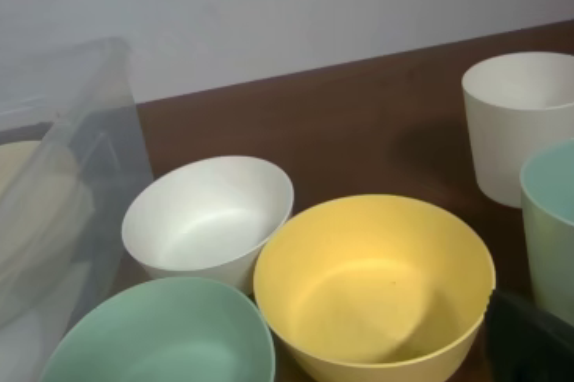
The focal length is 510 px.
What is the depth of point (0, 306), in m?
0.250
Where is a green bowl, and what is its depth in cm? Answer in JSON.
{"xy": [163, 359], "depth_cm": 29.6}
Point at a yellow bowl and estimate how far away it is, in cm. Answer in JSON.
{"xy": [374, 271], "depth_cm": 31.6}
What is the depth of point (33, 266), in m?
0.282
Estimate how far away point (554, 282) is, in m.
0.233
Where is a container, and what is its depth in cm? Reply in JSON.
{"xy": [535, 90], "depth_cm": 34.2}
